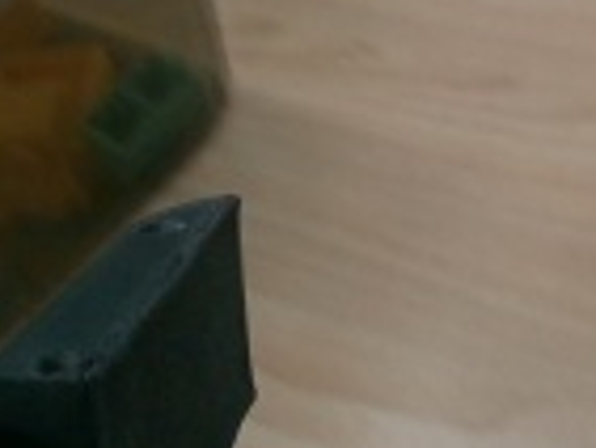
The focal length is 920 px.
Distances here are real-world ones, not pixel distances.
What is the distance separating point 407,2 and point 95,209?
0.12m

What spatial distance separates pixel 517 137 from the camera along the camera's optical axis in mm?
255

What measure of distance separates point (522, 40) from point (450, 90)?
0.03m

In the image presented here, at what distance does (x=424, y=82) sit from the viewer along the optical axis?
27.8 centimetres

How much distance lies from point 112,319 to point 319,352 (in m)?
0.15

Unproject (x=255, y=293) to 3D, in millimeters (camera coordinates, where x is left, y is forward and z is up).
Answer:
(10, 243, -18)

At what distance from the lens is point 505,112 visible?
262mm

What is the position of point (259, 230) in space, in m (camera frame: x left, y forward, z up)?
(0.009, 0.256, -0.002)

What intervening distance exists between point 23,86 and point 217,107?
0.237 feet

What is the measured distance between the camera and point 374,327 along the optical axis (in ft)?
0.74

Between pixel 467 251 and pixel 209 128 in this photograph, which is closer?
pixel 467 251

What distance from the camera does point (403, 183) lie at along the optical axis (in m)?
0.25

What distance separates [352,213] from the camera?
0.25m

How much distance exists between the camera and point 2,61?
0.697 ft

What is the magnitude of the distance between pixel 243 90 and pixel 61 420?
0.756 ft

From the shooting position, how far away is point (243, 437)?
0.22 m

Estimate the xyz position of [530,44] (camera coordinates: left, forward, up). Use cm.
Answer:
(-7.3, 27.9, 5.6)

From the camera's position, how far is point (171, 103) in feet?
0.85

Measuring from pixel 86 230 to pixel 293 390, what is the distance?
0.244 feet
